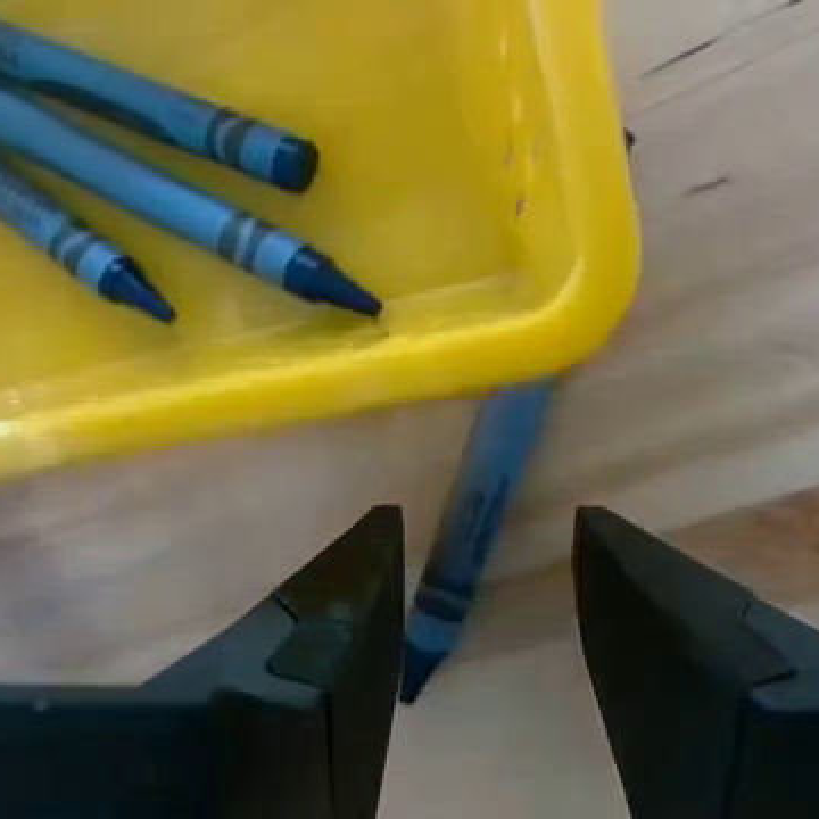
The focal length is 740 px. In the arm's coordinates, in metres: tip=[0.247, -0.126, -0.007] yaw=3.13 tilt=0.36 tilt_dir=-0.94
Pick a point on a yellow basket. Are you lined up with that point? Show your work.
Yellow basket: pixel (574, 271)
Going straight down, the gripper lands at: (500, 540)
Offset right in the picture: about 0.013 m
Offset up in the picture: about 0.033 m
Picture right, in the arm's axes = (cos(yaw), sin(yaw)) = (cos(3.13), sin(3.13)) = (-1.000, 0.012)
Picture up, in the arm's axes = (-sin(yaw), cos(yaw)) = (-0.012, -1.000)
Move = offset right * picture right + offset up * picture up = 0.013 * (-1.000, 0.012) + 0.033 * (-0.012, -1.000) = (-0.013, -0.033) m
Goal = tip + move = (0.247, -0.126) + (-0.013, -0.033) = (0.234, -0.159) m
Distance to move = sqrt((-0.013)^2 + (-0.033)^2) = 0.035 m
Lined up (within 0.02 m)? 0.035 >= 0.02, so no
